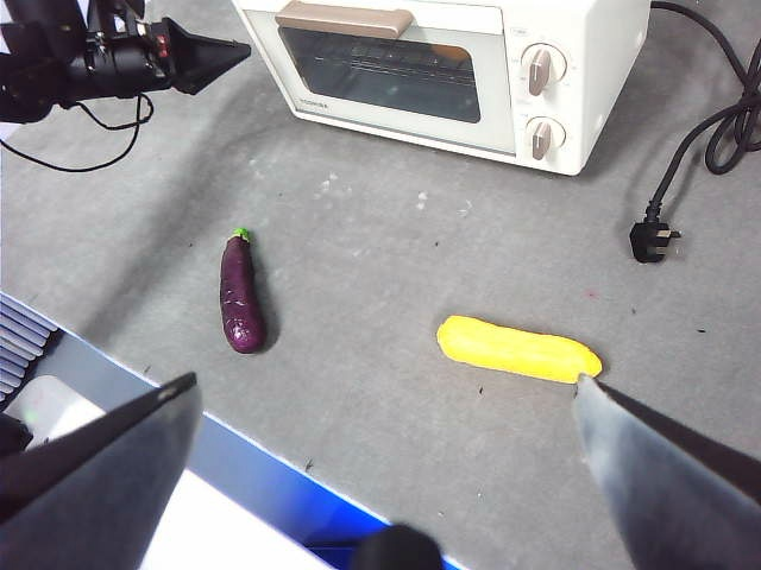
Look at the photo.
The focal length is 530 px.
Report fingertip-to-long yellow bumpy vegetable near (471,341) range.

32.2 centimeters.

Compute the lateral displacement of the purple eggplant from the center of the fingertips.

13.9 centimeters left.

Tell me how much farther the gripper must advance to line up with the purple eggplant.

35.1 centimeters.

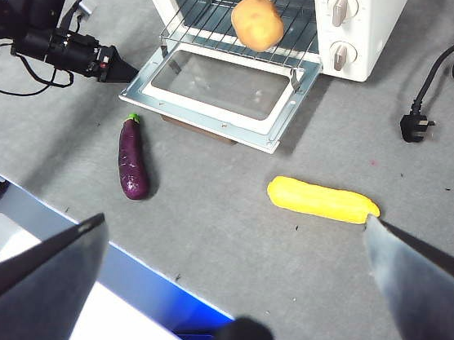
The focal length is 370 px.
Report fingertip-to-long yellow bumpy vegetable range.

32.1 centimeters.

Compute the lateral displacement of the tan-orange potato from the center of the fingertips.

2.7 centimeters right.

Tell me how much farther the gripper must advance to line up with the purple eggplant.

36.0 centimeters.

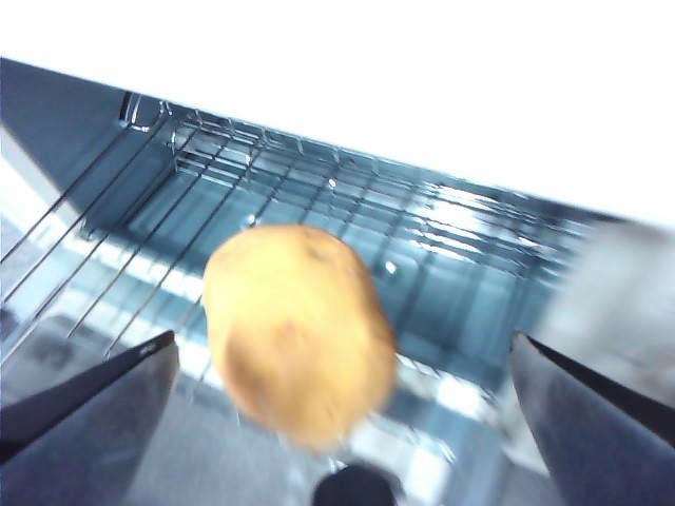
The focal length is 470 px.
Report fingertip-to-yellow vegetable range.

1.7 centimeters.

